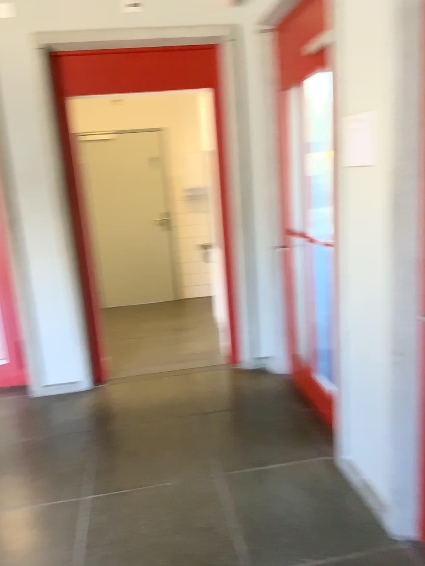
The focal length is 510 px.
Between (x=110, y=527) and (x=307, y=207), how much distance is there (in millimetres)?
2106

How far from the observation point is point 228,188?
147 inches

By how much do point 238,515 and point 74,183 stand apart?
2.41m

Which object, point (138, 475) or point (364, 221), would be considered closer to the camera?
point (364, 221)

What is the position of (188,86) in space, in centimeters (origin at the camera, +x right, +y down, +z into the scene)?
(-17, -139, 357)

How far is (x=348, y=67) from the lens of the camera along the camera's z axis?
82.9 inches

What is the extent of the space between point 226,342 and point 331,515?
2.00 meters

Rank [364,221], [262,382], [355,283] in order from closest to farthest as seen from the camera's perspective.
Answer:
[364,221]
[355,283]
[262,382]

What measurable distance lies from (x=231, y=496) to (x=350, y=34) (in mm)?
2114

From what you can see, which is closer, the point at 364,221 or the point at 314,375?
the point at 364,221

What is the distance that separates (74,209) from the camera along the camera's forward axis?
3.58 meters

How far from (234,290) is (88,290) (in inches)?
42.9

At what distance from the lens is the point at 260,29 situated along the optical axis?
11.2ft

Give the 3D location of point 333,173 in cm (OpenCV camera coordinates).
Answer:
(55, -50, 231)

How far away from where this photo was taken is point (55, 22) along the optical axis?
10.8 ft

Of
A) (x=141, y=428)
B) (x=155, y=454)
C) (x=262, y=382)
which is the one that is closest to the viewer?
(x=155, y=454)

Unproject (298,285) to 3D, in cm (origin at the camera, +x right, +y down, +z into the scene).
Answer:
(58, 2, 344)

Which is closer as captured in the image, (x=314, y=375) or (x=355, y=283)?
(x=355, y=283)

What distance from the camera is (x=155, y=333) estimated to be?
4994 mm

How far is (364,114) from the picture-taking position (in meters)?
2.03

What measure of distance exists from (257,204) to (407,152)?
1993mm

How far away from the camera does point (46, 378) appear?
3758mm

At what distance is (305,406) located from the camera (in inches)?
128
